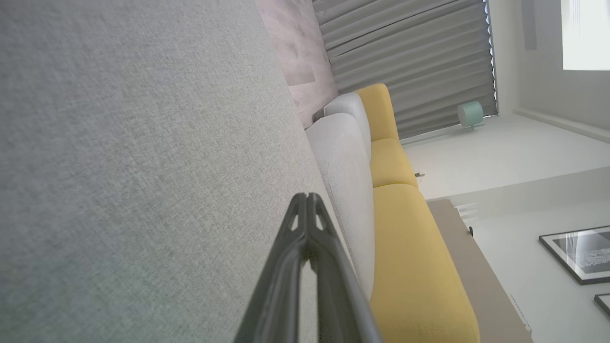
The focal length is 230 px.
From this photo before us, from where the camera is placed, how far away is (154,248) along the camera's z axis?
12.5 cm

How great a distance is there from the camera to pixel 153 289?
0.405ft

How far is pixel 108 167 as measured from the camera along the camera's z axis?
0.383 feet

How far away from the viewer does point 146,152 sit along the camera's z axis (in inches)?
4.92

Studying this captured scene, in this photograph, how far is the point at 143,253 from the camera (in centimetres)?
12.1

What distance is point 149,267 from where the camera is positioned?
0.401ft

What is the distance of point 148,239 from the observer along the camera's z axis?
12.3cm
